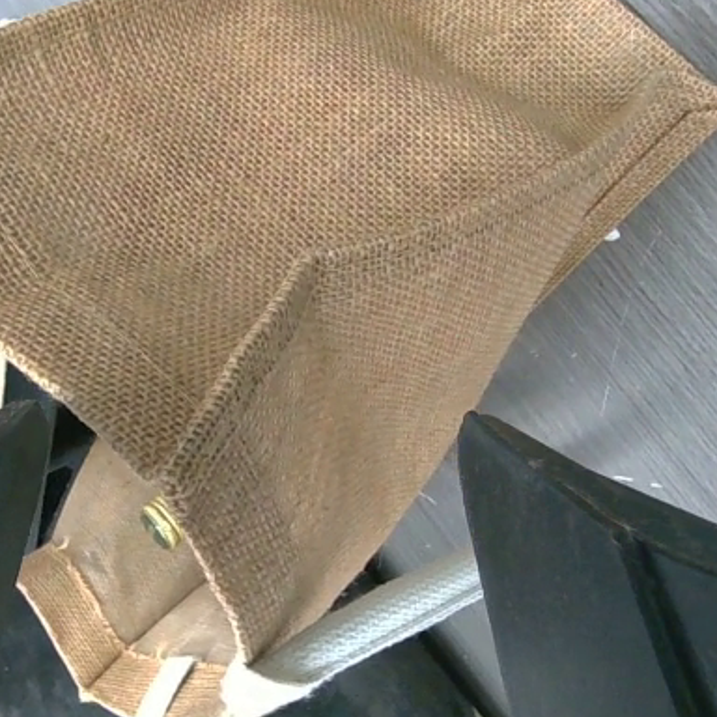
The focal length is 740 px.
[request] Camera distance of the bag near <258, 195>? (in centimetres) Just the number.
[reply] 21.6
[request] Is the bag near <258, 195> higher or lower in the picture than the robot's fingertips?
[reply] higher
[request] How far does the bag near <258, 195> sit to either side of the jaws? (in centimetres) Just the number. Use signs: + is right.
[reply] 0.1
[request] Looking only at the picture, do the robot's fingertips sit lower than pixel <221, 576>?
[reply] no
